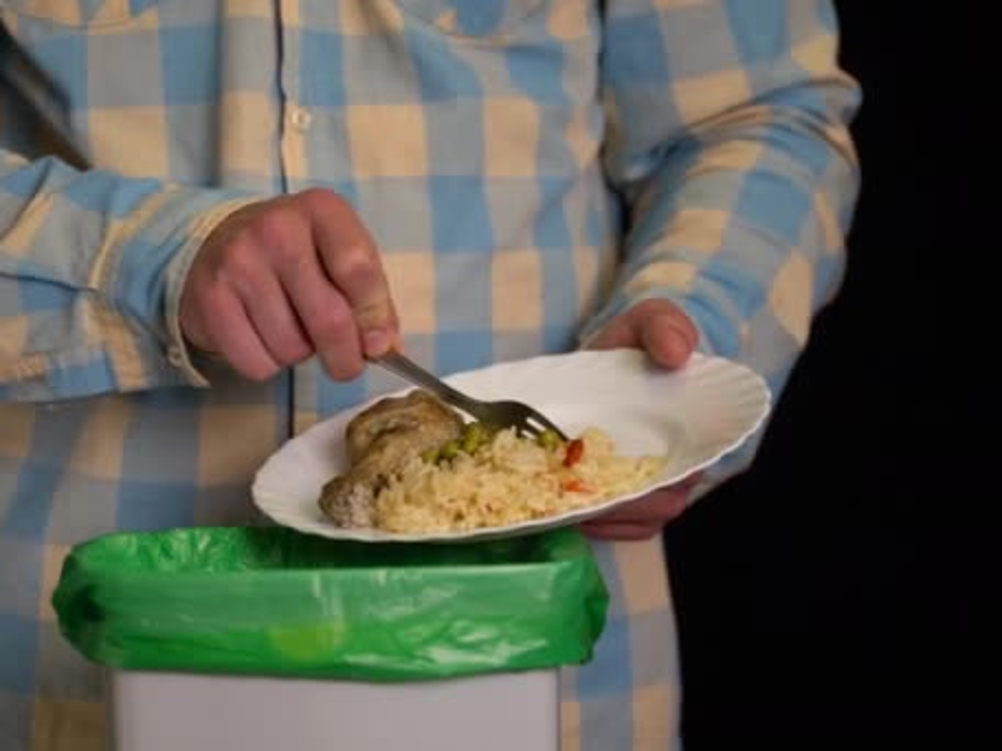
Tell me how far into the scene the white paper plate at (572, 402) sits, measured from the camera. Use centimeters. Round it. Roughly 172 cm.
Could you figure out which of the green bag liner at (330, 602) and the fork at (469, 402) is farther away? Looks like the fork.
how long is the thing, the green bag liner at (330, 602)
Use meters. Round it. Approximately 0.23 m.
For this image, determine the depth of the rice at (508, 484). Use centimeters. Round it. 156 cm.
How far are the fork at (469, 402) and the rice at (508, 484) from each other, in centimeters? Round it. Looks like 11 cm.
